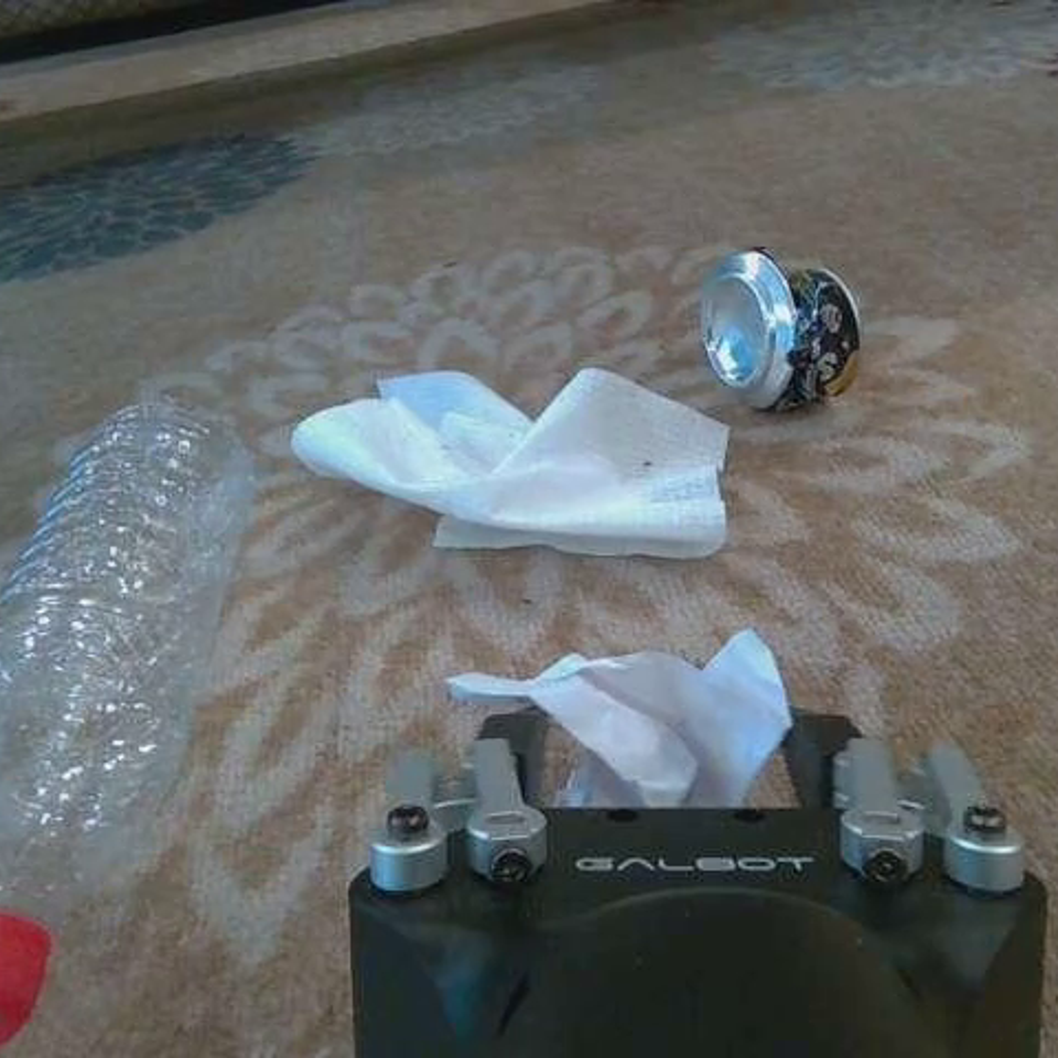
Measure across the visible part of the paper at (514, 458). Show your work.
Actual size ≈ 17.1 cm
Edge pixels: (293, 451), (721, 465)
Apparent size = √((721 − 293)² + (465 − 451)²) = 428 px
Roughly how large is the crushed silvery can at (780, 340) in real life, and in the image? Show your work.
Actual size ≈ 5.9 cm
Edge pixels: (780, 263), (780, 408)
Apparent size = 408 − 263 = 145 px
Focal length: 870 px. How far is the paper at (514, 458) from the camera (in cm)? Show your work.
Distance from the camera = focal length × actual size ÷ apparent size = 870 × 17.1 ÷ 428 = 34.8 cm
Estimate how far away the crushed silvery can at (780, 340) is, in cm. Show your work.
Distance from the camera = focal length × actual size ÷ apparent size = 870 × 5.9 ÷ 145 = 35.4 cm
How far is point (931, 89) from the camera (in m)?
0.716
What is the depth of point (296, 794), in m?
0.257
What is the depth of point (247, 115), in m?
1.001
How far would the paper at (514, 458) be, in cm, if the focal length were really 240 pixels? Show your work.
Distance from the camera = focal length × actual size ÷ apparent size = 240 × 17.1 ÷ 428 = 9.6 cm
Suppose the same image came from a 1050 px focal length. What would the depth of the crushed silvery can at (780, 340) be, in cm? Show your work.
Distance from the camera = focal length × actual size ÷ apparent size = 1050 × 5.9 ÷ 145 = 42.7 cm
